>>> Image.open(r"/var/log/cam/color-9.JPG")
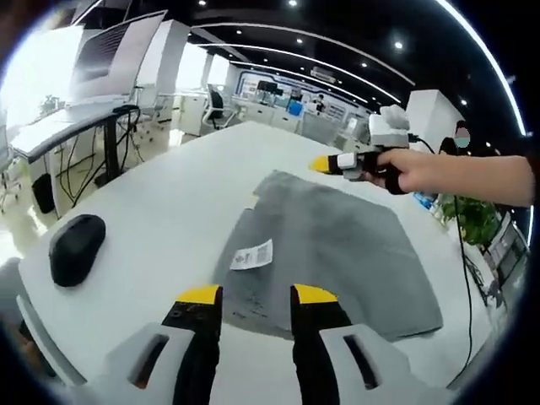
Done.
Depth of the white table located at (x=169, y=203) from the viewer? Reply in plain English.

About 9.1 inches from the camera.

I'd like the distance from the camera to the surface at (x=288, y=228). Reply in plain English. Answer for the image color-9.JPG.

The depth is 10.1 inches.

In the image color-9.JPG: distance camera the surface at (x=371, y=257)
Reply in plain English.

About 9.7 inches.

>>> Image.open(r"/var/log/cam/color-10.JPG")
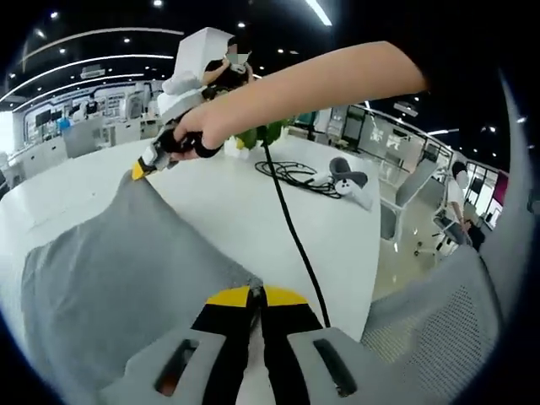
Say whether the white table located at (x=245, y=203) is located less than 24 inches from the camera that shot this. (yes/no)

yes

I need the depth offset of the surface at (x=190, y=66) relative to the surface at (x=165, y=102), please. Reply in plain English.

The surface at (x=190, y=66) is 81.8 inches farther back.

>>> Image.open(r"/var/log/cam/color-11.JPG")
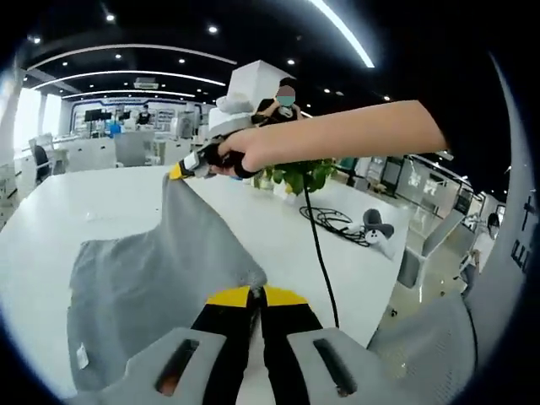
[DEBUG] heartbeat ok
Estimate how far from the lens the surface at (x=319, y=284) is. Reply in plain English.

13.4 inches, roughly.

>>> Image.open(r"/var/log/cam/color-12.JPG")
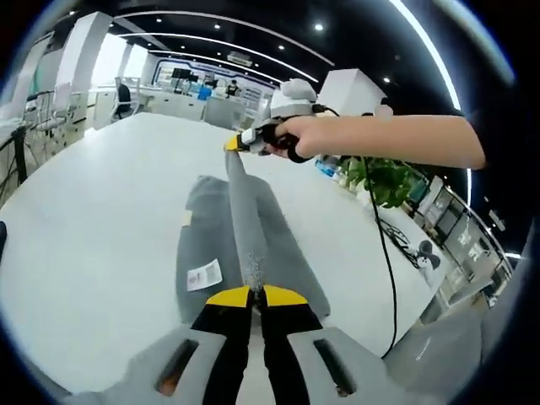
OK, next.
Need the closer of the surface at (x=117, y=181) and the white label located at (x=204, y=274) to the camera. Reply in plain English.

It looks like the white label located at (x=204, y=274) is nearer.

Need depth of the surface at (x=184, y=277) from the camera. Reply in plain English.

It's roughly 7.5 inches from the lens.

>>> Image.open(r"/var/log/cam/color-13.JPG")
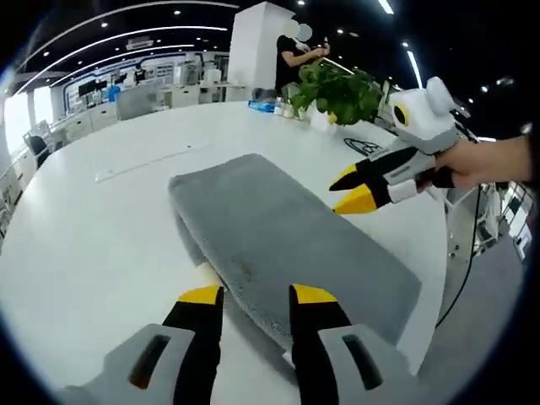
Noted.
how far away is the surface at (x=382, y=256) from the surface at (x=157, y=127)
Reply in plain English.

Around 27.3 inches.

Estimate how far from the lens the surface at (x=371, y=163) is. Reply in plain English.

Around 7.7 inches.

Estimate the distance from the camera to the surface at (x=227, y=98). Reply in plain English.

It's 117.6 inches away.

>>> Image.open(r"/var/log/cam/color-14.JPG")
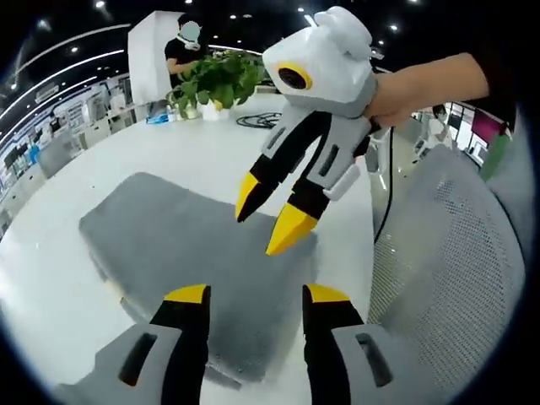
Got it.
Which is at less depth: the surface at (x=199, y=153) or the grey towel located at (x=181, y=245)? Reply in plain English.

The grey towel located at (x=181, y=245) is nearer the lens.

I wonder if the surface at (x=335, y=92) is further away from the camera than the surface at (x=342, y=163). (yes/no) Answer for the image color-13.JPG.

yes

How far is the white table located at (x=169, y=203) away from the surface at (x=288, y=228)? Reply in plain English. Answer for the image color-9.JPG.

Close to 7.0 inches.

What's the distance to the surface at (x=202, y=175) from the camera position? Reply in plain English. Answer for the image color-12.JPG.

16.4 inches from the camera.

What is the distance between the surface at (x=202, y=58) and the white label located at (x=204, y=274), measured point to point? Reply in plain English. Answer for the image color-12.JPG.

277.0 inches or so.

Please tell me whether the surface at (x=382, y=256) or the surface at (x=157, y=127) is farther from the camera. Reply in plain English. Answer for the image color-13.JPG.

The surface at (x=157, y=127), by depth.

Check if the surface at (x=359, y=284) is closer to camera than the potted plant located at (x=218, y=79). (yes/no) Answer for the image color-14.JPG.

yes

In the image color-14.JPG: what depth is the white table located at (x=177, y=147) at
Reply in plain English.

Estimated at 17.3 inches.

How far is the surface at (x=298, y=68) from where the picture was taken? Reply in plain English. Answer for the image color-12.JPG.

About 153.8 inches from the camera.

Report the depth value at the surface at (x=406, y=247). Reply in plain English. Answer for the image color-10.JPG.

Roughly 69.5 inches.

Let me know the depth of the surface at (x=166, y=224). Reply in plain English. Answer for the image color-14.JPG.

Looks like 8.9 inches.

